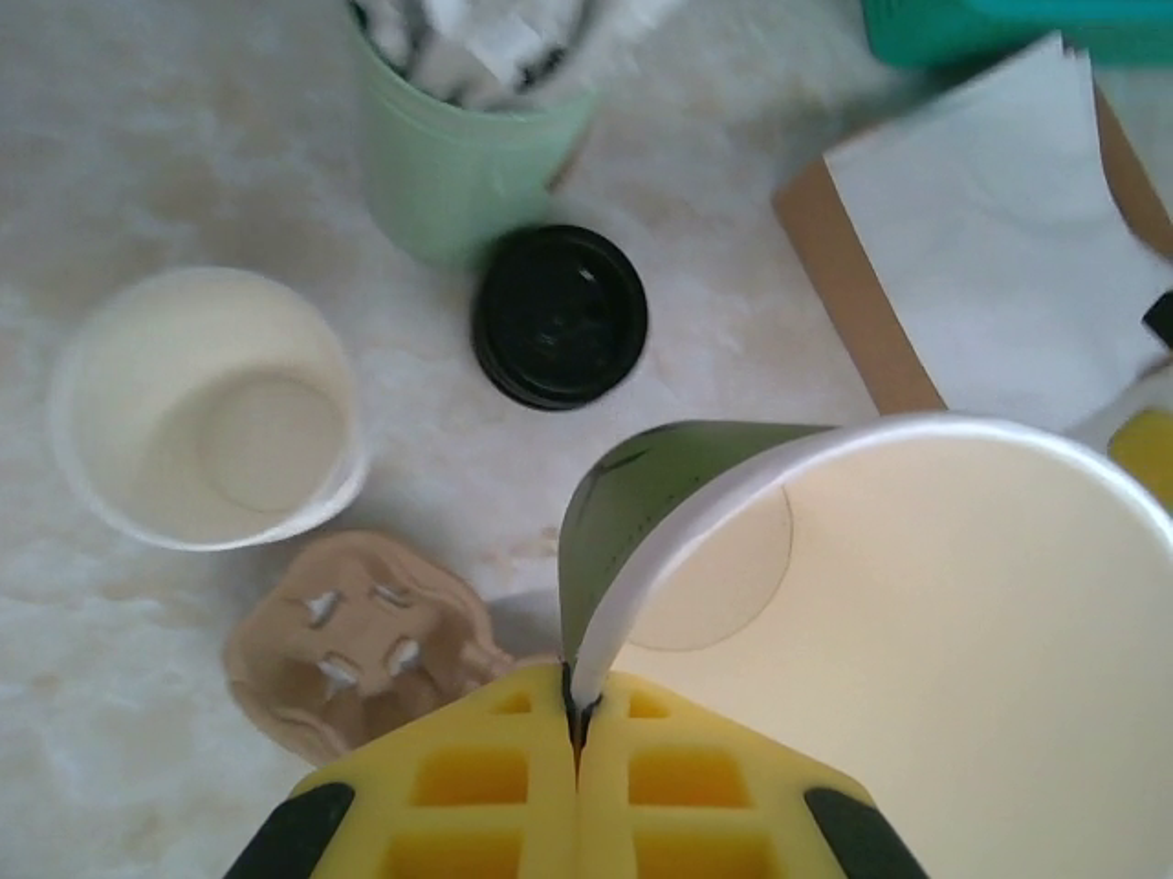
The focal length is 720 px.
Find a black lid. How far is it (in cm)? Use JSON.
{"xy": [559, 315], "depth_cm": 37.9}
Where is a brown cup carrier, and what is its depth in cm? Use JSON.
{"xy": [369, 636], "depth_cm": 36.7}
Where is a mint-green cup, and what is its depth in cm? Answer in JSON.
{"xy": [453, 178], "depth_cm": 29.7}
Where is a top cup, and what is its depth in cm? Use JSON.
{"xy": [206, 431], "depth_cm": 31.7}
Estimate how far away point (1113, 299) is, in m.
0.440
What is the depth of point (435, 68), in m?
0.231
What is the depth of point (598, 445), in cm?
40.8
